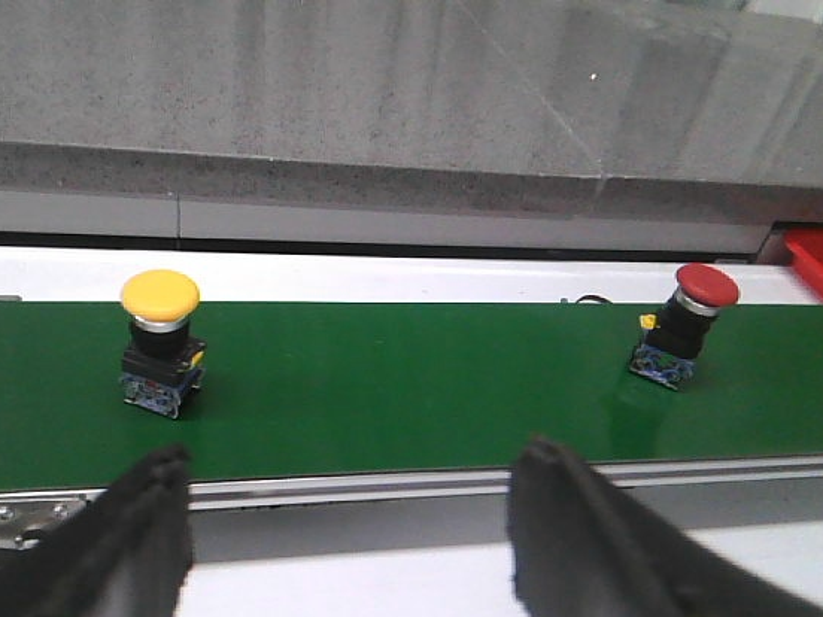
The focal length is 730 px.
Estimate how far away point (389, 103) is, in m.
0.725
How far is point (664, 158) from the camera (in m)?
0.706
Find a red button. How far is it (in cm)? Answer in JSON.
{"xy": [710, 286], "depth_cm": 44.3}
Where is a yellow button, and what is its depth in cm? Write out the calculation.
Location: (160, 297)
Edges: (121, 295), (199, 295)
Apparent size = 199 - 121 = 78 px
Real size ~ 3.8 cm
Distance = focal length * real size / apparent size = 730 * 3.8 / 78 = 35.6 cm
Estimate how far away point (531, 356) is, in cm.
48.3
